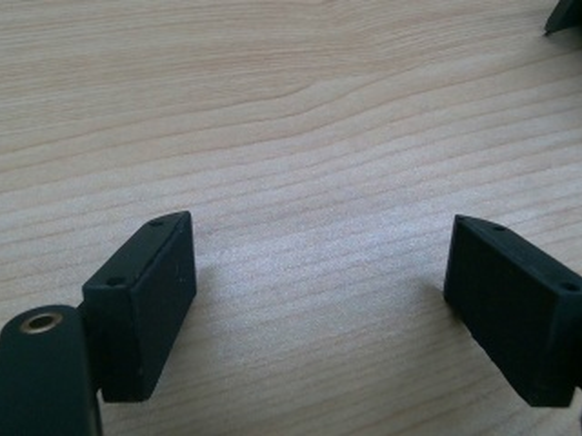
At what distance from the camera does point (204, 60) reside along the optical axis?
0.152 meters

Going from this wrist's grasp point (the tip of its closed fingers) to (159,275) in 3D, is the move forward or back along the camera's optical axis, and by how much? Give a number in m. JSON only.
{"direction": "back", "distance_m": 0.041}

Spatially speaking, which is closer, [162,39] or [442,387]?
[442,387]

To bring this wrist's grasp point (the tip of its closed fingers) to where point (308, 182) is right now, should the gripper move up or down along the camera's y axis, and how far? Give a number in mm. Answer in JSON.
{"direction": "up", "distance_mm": 19}

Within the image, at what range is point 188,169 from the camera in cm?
12.8

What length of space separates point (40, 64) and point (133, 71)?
0.036 m

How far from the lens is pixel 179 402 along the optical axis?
0.095 m

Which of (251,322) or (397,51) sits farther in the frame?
(397,51)

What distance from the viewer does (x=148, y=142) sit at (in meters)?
0.132

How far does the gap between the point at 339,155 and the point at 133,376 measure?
0.092 meters

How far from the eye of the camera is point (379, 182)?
12.8 centimetres

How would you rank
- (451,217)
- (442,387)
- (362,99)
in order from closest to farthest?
(442,387) < (451,217) < (362,99)

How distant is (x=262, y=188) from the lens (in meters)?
0.125

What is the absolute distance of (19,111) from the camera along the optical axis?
13.7 centimetres

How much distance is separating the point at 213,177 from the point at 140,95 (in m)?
0.046

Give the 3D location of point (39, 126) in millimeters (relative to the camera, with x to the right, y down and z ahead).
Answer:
(-87, -32, 134)

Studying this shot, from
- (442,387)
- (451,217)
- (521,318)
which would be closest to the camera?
(521,318)

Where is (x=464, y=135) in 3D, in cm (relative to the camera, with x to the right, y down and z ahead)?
(6.0, -2.9, 13.8)

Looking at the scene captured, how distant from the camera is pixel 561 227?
0.121 meters

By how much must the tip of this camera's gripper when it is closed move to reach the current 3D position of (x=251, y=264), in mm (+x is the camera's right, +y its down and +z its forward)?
(-19, 6, -1)

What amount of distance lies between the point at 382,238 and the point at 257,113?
62mm

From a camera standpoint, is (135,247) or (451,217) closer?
(135,247)

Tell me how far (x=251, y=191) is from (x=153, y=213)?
3.1 centimetres

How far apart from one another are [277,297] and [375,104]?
0.080 metres

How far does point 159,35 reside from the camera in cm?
15.8

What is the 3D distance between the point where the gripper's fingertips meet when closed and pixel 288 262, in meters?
0.010

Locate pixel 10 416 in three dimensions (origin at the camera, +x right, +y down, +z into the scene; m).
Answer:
(-0.033, 0.023, 0.046)
